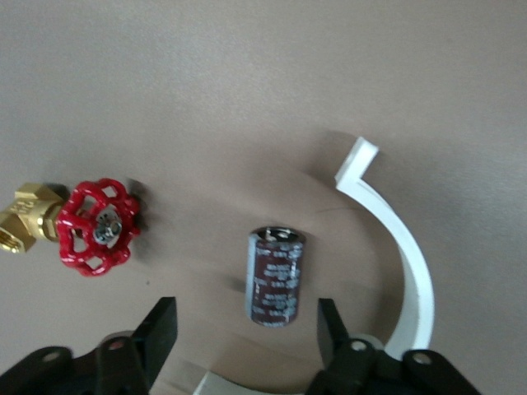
If a divider is placed between the dark cylindrical capacitor and the white curved bracket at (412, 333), on which side of it in the image does the white curved bracket end up, right or left?
Answer: Right.
If the arm is centered on the red valve handle and needs to be centered on the dark cylindrical capacitor, does it move left or right in the camera view?
Answer: Right.
To blur out the white curved bracket for privacy, which half of the image should I blur, left or right?
Answer: Right.
In a horizontally flipped, selfie-style version of this photo, is the red valve handle on the right or left?
Answer: Right.
